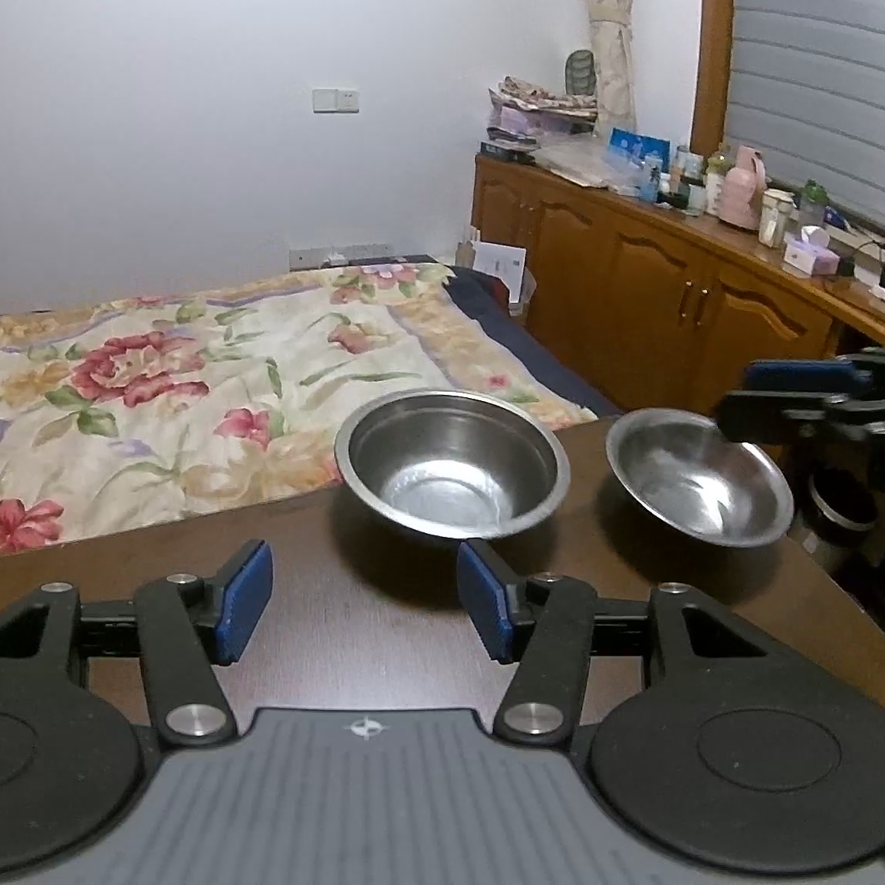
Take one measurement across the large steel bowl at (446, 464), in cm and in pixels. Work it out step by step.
Actual size ≈ 12.7 cm
Edges: (337, 464), (567, 464)
Size in the image = 567 - 337 = 230 px
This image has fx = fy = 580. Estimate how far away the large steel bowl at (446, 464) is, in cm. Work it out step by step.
Depth = focal length * actual size / size in the image = 580 * 12.7 / 230 = 32.0 cm
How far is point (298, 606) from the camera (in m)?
0.27
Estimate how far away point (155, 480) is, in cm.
74.3
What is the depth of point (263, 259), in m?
2.02
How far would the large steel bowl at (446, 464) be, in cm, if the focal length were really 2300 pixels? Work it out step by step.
Depth = focal length * actual size / size in the image = 2300 * 12.7 / 230 = 127.0 cm
